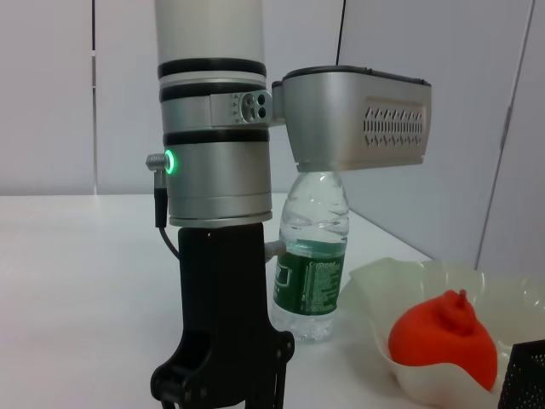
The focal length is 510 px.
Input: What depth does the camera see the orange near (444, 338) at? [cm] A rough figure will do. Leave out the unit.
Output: 39
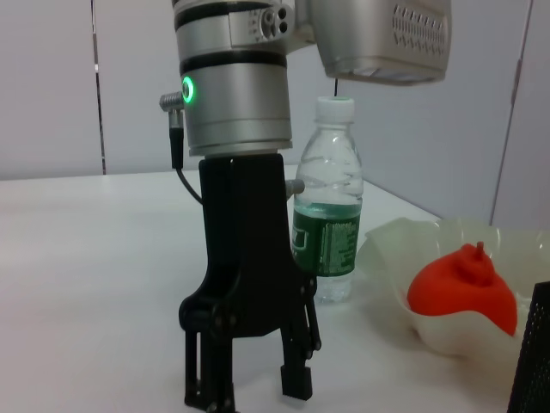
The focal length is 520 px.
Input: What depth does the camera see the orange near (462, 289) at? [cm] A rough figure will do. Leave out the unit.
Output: 39
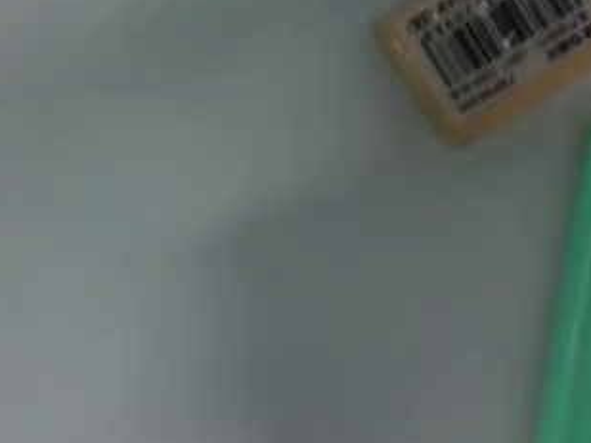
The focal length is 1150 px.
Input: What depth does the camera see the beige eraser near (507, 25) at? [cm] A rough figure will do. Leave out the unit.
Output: 16
